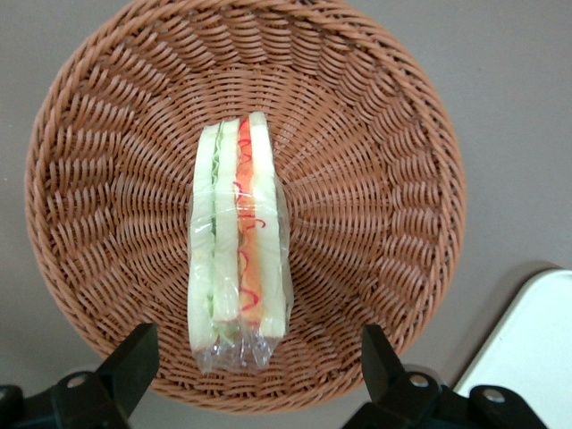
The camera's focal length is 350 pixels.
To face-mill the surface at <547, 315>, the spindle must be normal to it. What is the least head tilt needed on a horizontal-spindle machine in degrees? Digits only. 90
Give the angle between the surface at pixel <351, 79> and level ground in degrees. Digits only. 66
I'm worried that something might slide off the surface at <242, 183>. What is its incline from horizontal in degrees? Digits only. 41
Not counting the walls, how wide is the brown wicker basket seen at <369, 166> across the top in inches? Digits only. 10.9
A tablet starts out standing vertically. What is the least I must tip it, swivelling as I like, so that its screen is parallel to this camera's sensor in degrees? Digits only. 80
